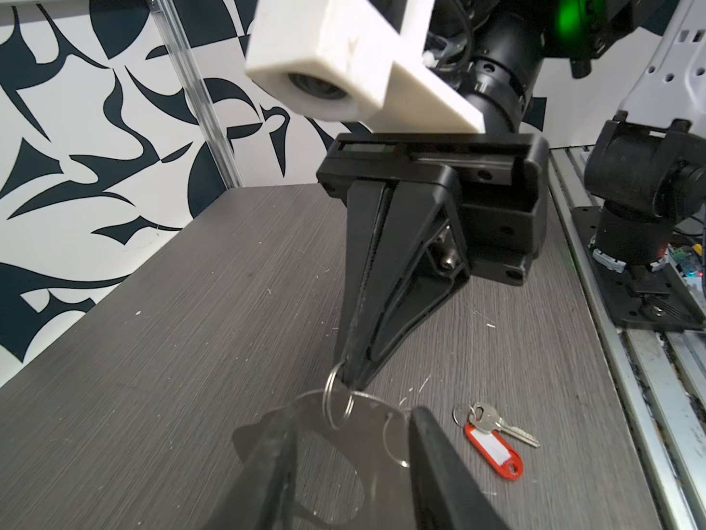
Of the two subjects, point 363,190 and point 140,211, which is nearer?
point 363,190

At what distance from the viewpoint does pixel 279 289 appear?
470mm

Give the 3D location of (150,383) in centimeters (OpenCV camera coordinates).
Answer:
(-24.0, 13.0, 38.6)

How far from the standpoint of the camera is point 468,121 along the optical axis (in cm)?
11.4

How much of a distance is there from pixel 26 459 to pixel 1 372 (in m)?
0.193

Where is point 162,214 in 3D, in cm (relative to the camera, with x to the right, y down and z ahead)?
(-40.8, -10.3, 68.0)

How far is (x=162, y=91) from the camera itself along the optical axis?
670 millimetres

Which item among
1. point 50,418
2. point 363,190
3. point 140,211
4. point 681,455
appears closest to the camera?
point 363,190

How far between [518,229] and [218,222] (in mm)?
665

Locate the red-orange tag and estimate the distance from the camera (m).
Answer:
[496,444], 0.268 m

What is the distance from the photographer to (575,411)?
27.8cm

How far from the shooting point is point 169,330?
452 mm

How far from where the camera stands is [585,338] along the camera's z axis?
0.325 m

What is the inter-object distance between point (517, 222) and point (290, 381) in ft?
0.955

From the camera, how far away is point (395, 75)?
3.67 inches

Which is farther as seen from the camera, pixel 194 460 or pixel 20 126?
pixel 20 126

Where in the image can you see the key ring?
(397,442)

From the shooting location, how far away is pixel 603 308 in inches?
13.62

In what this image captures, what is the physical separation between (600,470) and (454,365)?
12.3cm
